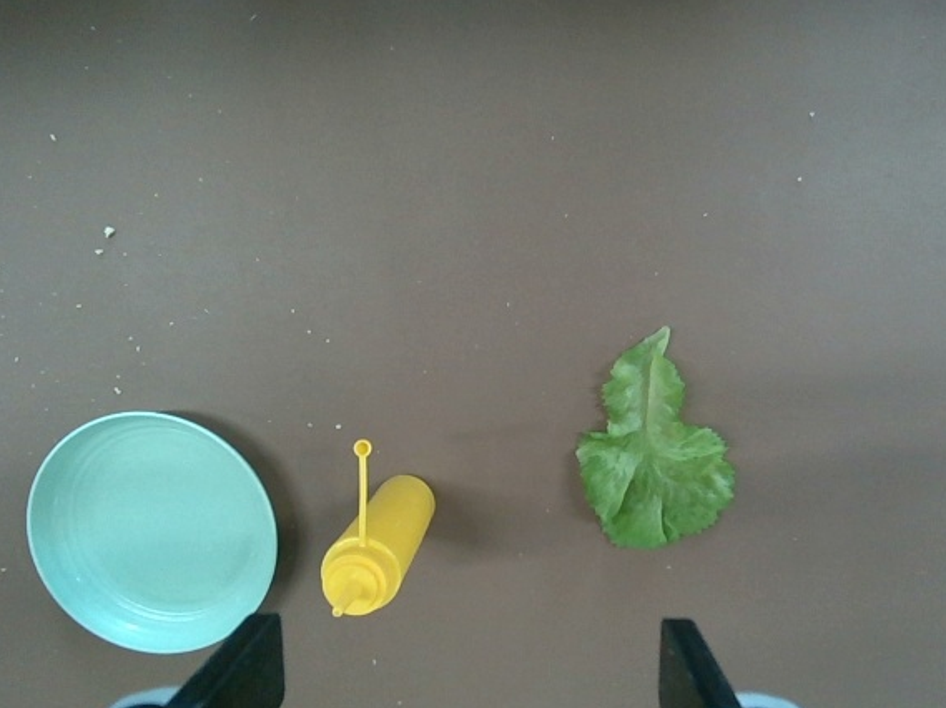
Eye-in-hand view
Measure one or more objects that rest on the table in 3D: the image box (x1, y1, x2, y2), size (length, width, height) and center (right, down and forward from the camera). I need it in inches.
yellow squeeze bottle: [321, 439, 436, 617]; [3.0, 1.7, 6.4]; [-2.7, 4.2, 17.0] in
green lettuce leaf: [577, 327, 735, 548]; [6.0, 4.3, 0.7]; [5.2, 2.9, 19.0] in

